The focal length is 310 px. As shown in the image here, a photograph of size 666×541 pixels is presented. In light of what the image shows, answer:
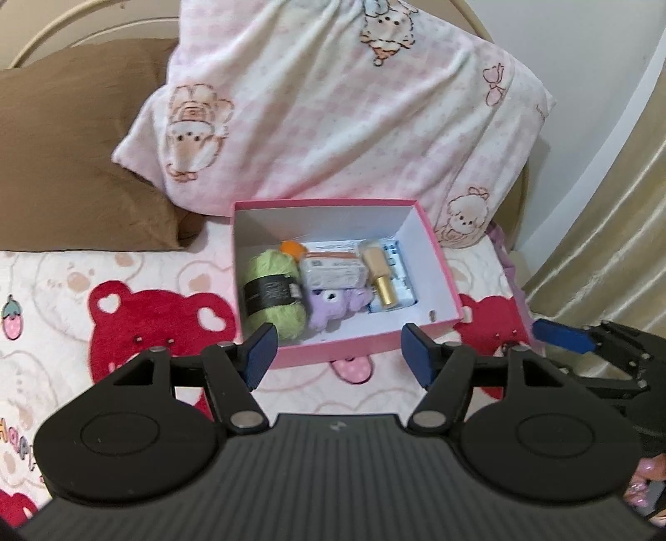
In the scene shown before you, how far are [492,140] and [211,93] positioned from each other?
0.432 metres

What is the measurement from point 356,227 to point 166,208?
297 mm

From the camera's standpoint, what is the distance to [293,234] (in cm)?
47.8

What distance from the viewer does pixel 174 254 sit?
0.439 metres

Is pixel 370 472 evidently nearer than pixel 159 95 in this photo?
Yes

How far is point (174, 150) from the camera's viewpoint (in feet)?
1.157

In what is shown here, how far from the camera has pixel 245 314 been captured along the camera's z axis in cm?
38.2

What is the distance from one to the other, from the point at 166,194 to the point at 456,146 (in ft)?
1.468

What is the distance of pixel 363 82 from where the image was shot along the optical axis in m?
0.367

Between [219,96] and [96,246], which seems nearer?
[219,96]

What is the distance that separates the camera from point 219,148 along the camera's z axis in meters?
0.372

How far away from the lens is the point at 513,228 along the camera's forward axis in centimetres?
82.3

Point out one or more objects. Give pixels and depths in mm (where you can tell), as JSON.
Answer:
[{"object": "green yarn ball", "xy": [273, 296], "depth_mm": 374}, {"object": "gold bottle", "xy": [381, 277], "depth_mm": 464}, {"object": "pink box", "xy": [354, 350]}, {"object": "blanket", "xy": [104, 291], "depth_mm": 375}, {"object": "pink-and-white pillow", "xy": [333, 108], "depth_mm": 386}, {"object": "purple plush", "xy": [337, 308], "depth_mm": 424}]

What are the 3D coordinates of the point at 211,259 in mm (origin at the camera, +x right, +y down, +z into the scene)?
(-195, -3, 453)

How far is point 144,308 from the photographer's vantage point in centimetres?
38.4

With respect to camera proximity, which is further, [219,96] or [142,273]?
[142,273]

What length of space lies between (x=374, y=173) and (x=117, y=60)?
451 millimetres

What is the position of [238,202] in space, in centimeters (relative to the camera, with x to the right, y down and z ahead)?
(-13.0, -7.8, 39.1)
